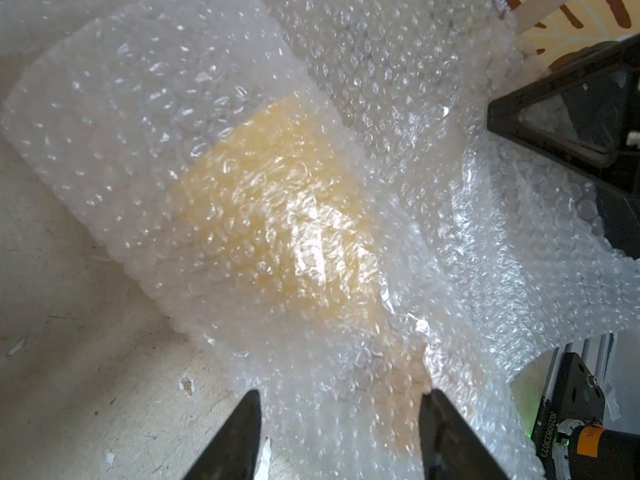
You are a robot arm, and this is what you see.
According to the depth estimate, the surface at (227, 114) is 113mm from the camera.
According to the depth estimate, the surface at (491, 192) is 186mm from the camera.
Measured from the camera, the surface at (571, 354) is 331mm away.
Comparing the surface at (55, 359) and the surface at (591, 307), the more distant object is the surface at (591, 307).
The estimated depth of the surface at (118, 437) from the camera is 156mm.
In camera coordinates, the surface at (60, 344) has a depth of 154mm.
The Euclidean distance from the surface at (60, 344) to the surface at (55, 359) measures 6mm.
